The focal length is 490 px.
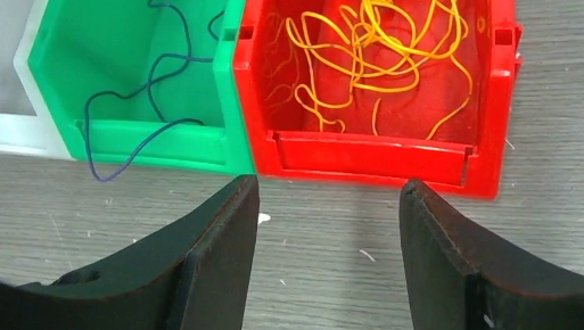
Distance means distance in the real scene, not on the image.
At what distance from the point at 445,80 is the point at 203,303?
0.703 ft

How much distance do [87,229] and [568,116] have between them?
29.3 cm

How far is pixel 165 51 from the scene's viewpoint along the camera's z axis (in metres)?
0.34

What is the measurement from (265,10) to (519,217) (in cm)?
16.2

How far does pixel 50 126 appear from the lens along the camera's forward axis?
0.967ft

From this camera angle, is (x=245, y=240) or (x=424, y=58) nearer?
(x=245, y=240)

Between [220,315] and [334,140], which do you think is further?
[334,140]

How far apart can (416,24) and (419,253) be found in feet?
0.66

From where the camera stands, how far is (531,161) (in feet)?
0.80

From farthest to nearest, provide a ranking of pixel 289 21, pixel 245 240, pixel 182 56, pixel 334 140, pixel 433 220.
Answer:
pixel 182 56
pixel 289 21
pixel 334 140
pixel 245 240
pixel 433 220

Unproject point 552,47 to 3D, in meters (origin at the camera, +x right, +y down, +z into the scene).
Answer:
(0.143, -0.064, 0.254)

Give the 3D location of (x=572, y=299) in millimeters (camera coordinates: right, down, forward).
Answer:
(24, 12, 42)

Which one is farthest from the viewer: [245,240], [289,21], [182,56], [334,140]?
[182,56]

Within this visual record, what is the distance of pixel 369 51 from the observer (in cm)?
28.5

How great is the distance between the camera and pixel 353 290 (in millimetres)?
261

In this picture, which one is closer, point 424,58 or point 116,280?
point 116,280

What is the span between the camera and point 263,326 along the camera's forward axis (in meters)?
0.27

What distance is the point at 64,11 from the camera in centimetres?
27.4

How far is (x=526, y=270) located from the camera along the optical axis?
0.248 feet

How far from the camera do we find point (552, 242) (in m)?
0.23

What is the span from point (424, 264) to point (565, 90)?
19.2 cm

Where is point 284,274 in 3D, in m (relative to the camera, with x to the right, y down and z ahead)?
(-0.003, 0.060, 0.276)

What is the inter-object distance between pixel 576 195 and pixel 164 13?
11.20 inches
